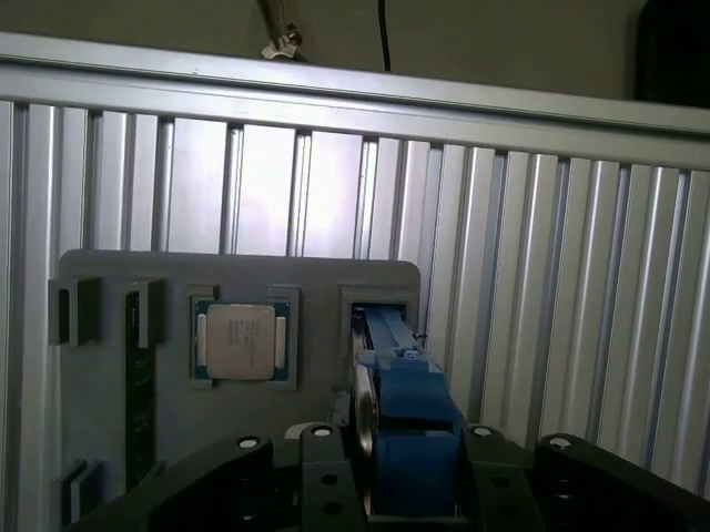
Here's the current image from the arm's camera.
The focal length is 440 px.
**Question:** closest to cam between the tray at column 122, row 277 and the disk at column 406, row 416?
**Answer:** the disk

**Question:** Distance between pixel column 39, row 64 and the tray at column 122, row 277 please
**Answer:** 12.8 centimeters

**Question:** Let me check the distance from the square chip at column 242, row 341 to the disk at column 406, row 416.
**Answer:** 14.5 centimeters

**Question:** Give me the depth of the square chip at column 242, row 341.
**Answer:** 24.1 centimeters

**Question:** Work out how far pixel column 526, row 314 is from the camera's viewpoint.
**Answer:** 27.6 centimeters

**Question:** At what distance from the camera does pixel column 530, row 323 appear?
**Answer:** 27.6 centimeters

